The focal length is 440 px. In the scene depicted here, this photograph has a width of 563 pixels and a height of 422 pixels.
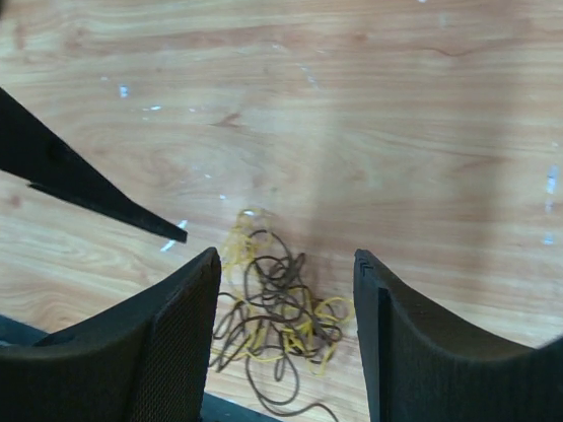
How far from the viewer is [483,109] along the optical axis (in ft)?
0.794

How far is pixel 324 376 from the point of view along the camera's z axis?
0.285 metres

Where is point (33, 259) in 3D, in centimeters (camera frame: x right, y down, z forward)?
(-23.7, 4.6, 43.1)

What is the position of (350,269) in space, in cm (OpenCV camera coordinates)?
(4.5, 3.7, 27.8)

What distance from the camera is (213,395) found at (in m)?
0.329

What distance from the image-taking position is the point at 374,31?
0.899 feet

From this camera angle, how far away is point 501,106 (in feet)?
0.779

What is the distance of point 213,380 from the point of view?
32.7cm

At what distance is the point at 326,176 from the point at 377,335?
0.654ft

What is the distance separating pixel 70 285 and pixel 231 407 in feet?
0.623

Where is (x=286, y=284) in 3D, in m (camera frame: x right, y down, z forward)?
(0.004, 0.050, 0.299)

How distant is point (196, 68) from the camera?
0.342 m

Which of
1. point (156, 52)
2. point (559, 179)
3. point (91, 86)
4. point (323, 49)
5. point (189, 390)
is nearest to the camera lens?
point (189, 390)

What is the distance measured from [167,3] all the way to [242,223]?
19.5cm

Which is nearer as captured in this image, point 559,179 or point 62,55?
point 559,179

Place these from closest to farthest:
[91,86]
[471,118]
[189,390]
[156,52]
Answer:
1. [189,390]
2. [471,118]
3. [156,52]
4. [91,86]

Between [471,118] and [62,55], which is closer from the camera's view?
[471,118]

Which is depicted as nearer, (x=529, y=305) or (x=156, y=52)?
(x=529, y=305)

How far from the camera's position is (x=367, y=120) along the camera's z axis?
0.902 ft

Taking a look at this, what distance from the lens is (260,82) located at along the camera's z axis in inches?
12.35

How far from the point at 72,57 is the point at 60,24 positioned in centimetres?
4.0

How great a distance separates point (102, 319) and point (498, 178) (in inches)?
8.66

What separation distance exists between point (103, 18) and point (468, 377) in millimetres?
435
